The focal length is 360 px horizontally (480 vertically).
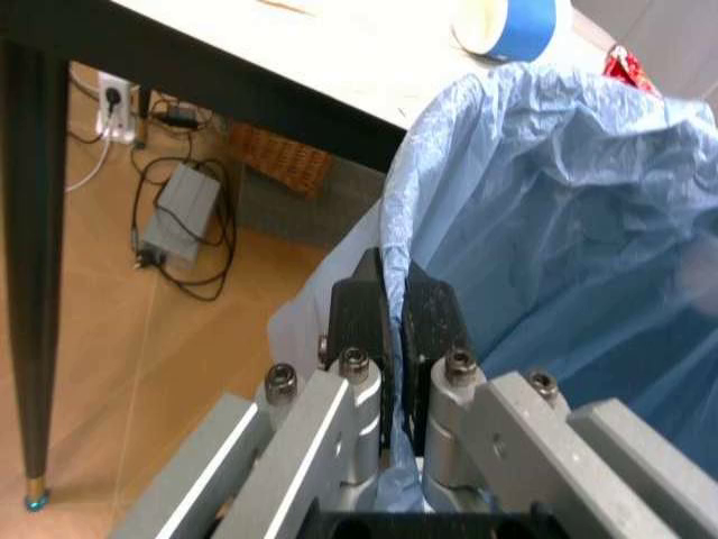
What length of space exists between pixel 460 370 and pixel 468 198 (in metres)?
0.112

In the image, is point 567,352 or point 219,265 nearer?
point 567,352

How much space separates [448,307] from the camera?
108mm

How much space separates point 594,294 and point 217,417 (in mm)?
215

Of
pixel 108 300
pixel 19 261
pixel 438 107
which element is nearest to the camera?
pixel 438 107

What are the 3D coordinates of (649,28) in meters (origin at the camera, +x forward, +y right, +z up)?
(1.501, 1.215, 0.763)

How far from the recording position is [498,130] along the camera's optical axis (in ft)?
0.531

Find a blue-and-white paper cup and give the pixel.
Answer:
(506, 21)

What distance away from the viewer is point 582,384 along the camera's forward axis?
0.225 metres

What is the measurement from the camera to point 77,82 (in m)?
1.138

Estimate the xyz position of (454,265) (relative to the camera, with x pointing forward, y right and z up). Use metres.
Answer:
(0.211, 0.056, 0.003)

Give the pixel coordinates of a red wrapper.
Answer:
[628, 67]

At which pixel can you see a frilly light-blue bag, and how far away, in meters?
(539, 213), 0.197 meters

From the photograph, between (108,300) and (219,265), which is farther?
(219,265)

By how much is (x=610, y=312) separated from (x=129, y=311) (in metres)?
0.995

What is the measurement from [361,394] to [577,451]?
44mm

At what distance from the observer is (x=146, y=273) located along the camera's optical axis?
959mm

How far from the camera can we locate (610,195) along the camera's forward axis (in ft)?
0.613

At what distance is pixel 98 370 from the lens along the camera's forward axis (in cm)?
80.9

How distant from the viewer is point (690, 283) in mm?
188
